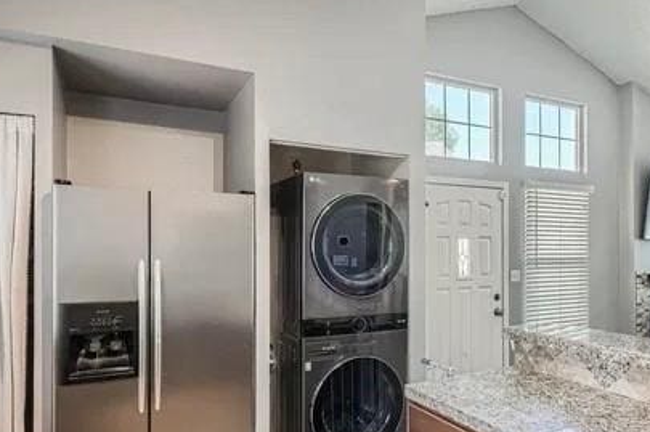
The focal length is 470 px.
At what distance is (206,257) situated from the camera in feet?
8.02

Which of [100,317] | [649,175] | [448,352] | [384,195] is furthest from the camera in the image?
[649,175]

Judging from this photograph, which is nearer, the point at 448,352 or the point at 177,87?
the point at 177,87

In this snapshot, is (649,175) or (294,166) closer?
(294,166)

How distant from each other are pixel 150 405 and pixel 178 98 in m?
1.90

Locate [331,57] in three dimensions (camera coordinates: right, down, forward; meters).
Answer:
(0.05, -0.93, 2.89)

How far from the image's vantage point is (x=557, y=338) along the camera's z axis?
1.85 metres

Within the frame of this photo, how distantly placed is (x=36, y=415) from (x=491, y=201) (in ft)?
12.3

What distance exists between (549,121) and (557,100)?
232mm

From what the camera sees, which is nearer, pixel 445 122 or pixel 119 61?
pixel 119 61

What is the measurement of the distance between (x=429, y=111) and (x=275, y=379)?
8.88ft

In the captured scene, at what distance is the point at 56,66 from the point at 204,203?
1036 mm

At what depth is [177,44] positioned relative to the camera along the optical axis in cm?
253

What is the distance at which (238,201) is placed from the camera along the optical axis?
99.8 inches

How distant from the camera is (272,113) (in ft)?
8.89

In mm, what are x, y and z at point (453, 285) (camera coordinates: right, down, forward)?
(1127, 609, 4047)

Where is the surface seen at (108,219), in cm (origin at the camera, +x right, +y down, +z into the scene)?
(-100, 2, 228)

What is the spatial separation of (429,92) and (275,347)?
2712 millimetres

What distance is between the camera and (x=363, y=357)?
2714 mm

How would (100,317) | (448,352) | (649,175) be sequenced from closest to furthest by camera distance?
(100,317), (448,352), (649,175)

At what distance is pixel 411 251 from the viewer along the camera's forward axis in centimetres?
293

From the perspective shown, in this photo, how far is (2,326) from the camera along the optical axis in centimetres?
222

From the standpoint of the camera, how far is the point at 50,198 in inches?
92.3
